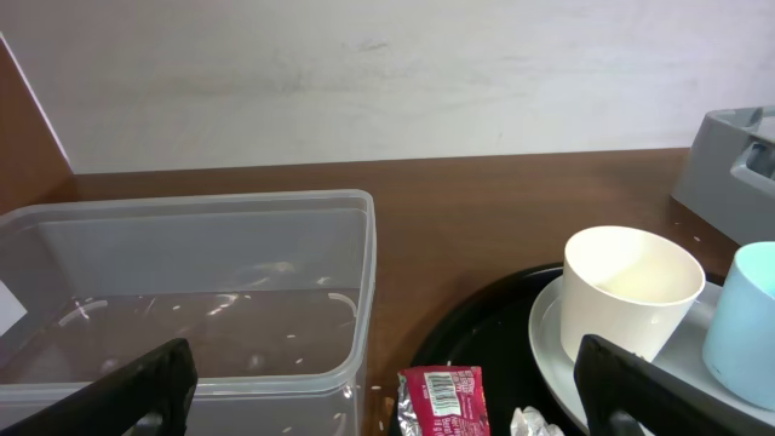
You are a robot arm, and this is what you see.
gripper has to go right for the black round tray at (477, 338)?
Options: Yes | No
Yes

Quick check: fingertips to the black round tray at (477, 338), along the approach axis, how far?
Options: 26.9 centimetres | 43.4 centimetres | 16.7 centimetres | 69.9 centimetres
16.7 centimetres

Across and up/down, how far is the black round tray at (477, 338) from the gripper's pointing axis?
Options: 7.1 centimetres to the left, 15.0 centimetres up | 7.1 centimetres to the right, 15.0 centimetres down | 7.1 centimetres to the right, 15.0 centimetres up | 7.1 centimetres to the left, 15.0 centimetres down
7.1 centimetres to the right, 15.0 centimetres down

